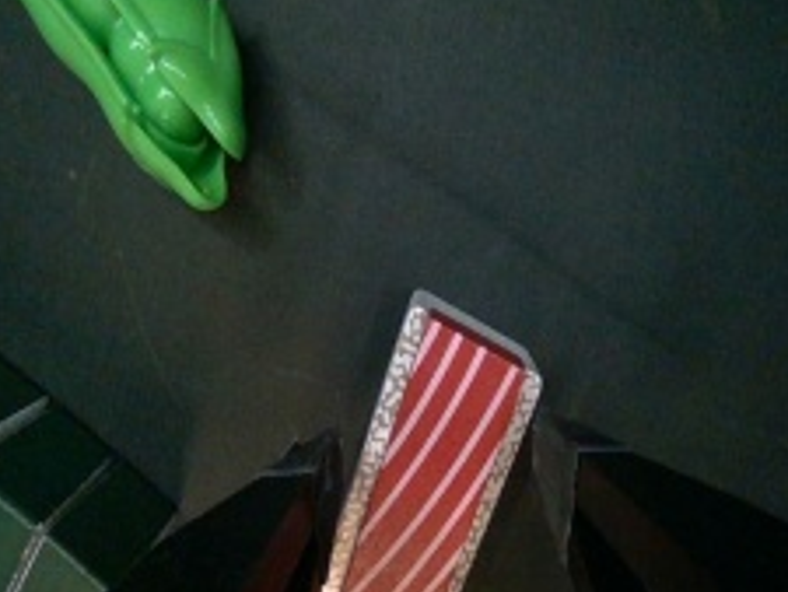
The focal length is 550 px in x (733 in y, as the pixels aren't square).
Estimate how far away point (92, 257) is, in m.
0.171
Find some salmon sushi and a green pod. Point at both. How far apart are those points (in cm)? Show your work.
Salmon sushi: at (429, 488), depth ~ 14.6 cm
Green pod: at (138, 40), depth ~ 12.4 cm
Difference in the image plane ~ 10.4 cm
Depth difference = 14.6 - 12.4 = 2.2 cm
Distance = sqrt(difference in the image plane**2 + depth difference**2) = sqrt(10.4**2 + 2.2**2) = 10.6 cm
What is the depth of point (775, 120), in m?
0.152
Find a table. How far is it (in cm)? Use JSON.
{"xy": [628, 145], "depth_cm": 15.6}
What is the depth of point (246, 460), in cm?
18.0
